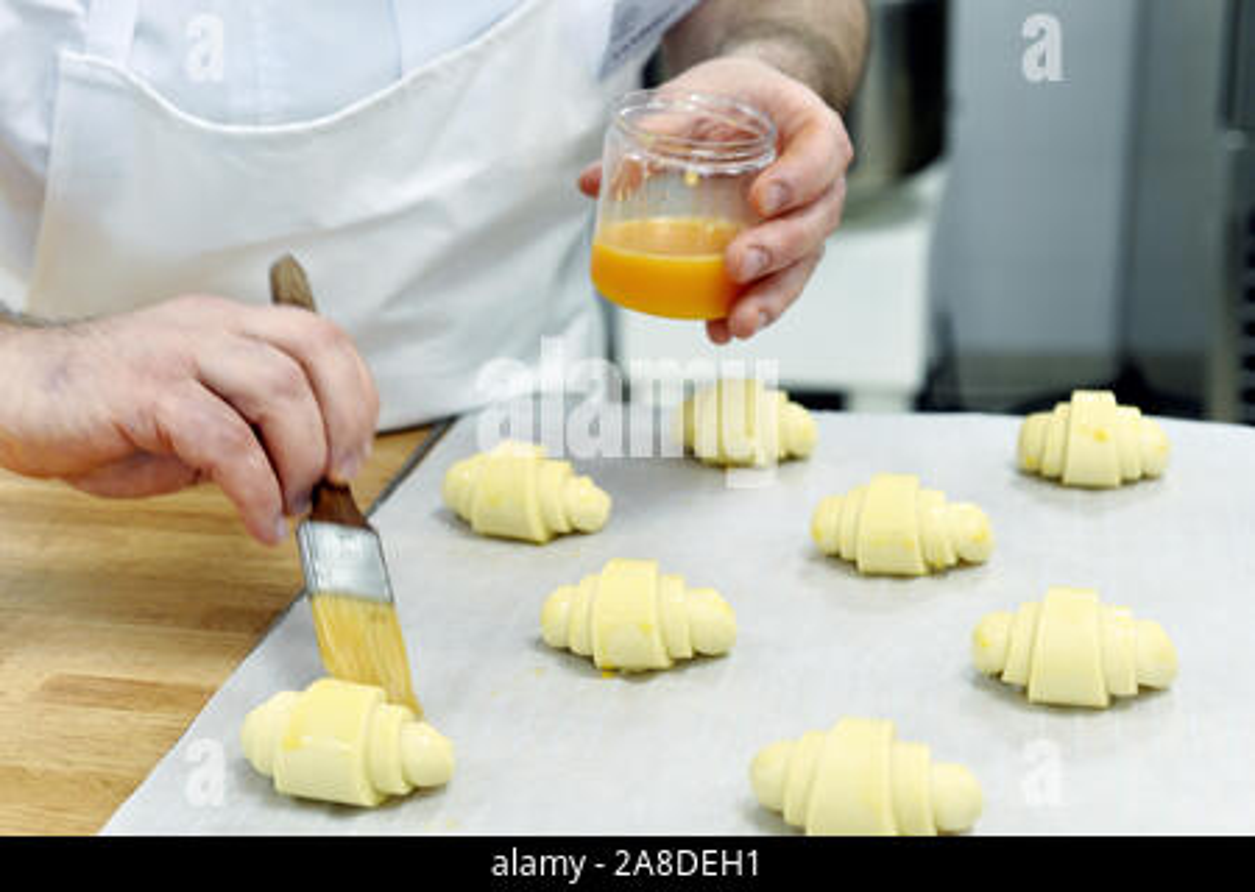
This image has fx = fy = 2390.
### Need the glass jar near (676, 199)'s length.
Around 10.5 cm

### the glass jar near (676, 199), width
Around 7.4 cm

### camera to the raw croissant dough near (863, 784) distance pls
Around 93.3 cm

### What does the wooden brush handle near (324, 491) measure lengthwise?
Around 12.0 cm

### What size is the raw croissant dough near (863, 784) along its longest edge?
Around 9.0 cm

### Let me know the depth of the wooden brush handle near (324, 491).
Around 103.7 cm

